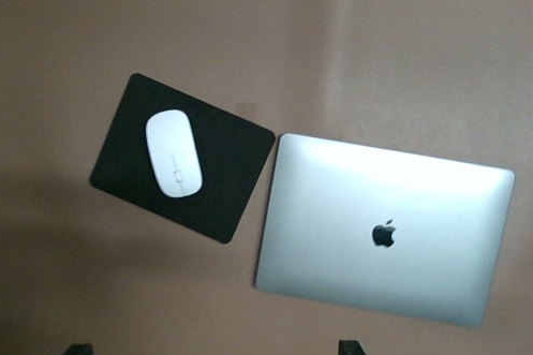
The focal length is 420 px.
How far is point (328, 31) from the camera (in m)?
0.527
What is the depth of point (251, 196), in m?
0.550
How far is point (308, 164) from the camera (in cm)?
53.4
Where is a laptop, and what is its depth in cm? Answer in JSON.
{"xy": [373, 228], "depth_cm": 53.8}
